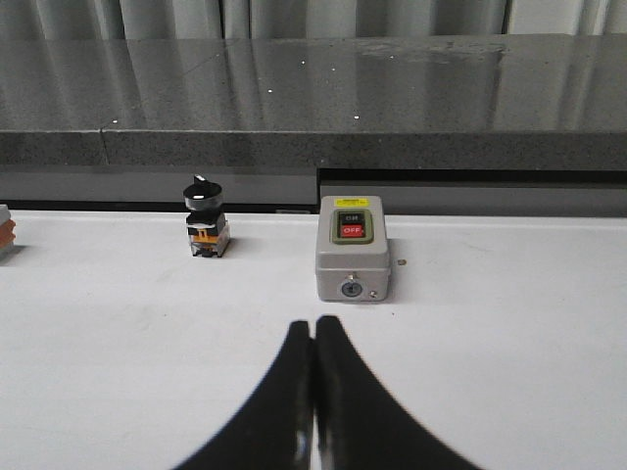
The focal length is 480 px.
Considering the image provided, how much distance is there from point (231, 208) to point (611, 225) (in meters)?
0.392

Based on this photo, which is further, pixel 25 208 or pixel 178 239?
pixel 25 208

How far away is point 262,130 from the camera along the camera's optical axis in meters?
0.482

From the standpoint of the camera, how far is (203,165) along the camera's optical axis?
504 millimetres

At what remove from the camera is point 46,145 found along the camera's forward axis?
0.516 m

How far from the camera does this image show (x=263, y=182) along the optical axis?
1.695ft

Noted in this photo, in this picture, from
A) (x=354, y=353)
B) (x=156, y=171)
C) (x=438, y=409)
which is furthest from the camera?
(x=156, y=171)

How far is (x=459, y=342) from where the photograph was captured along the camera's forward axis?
34.4cm

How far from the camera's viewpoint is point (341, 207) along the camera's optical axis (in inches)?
16.79

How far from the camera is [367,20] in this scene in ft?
3.528

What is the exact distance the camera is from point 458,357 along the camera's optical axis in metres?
0.331

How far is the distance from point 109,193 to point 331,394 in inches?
20.69

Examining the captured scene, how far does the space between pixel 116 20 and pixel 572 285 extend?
1065 mm

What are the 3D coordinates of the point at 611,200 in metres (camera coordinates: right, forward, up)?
(0.294, 0.483, 0.024)

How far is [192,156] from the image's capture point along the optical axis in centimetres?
49.8

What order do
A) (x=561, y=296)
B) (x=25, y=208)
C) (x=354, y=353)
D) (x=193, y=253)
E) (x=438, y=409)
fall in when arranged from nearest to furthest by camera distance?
(x=354, y=353), (x=438, y=409), (x=561, y=296), (x=193, y=253), (x=25, y=208)

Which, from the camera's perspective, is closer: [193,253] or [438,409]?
[438,409]

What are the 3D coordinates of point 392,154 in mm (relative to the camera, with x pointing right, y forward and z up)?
(74, 473, 70)

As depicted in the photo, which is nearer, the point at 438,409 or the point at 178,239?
the point at 438,409

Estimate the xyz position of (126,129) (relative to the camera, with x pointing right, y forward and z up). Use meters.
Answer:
(-0.198, 0.501, 0.099)

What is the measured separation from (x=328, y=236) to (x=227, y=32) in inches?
32.39

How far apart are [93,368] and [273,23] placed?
0.907 meters

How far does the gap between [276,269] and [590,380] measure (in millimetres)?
252
